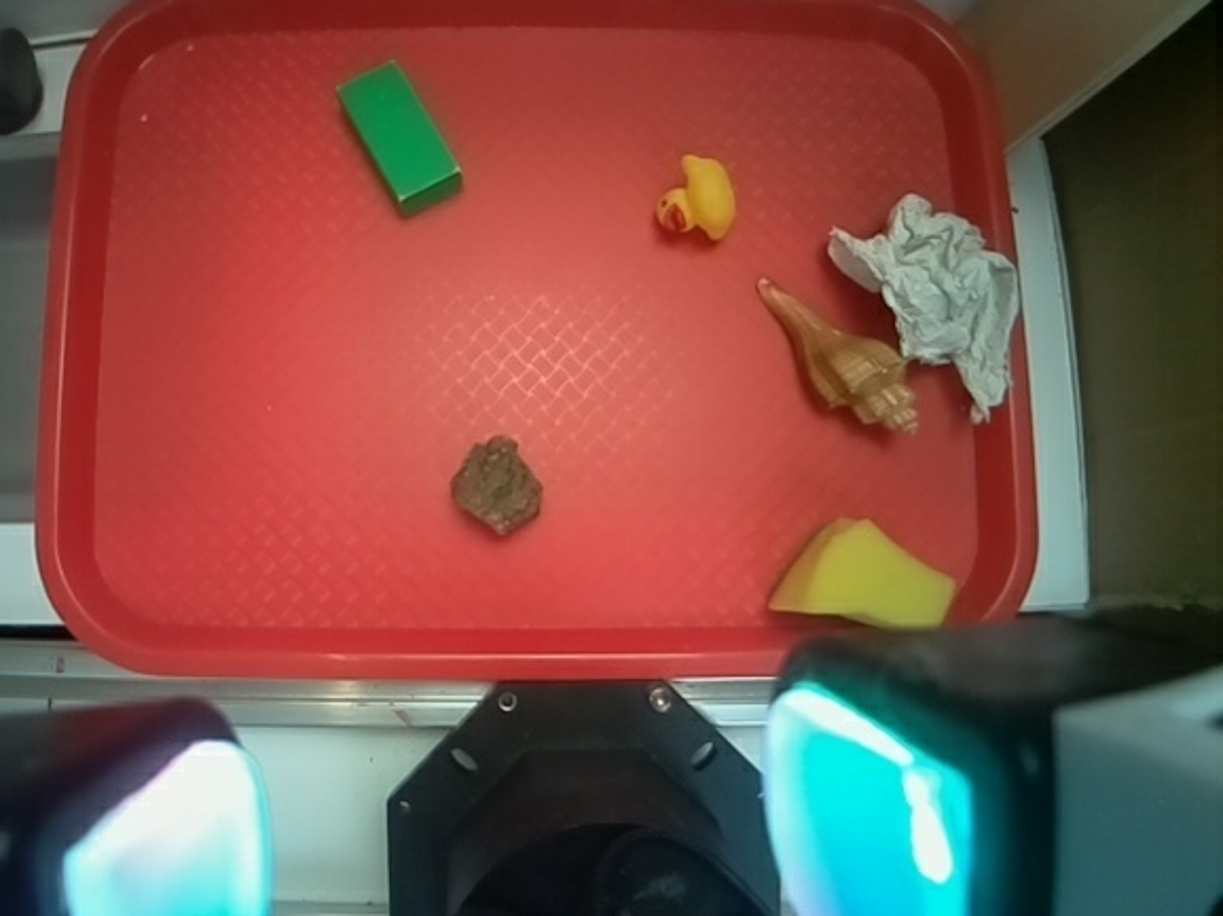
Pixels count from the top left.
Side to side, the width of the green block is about 3.1 centimetres.
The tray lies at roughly 28.9 centimetres from the camera.
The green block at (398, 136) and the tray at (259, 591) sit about 20.2 centimetres from each other.
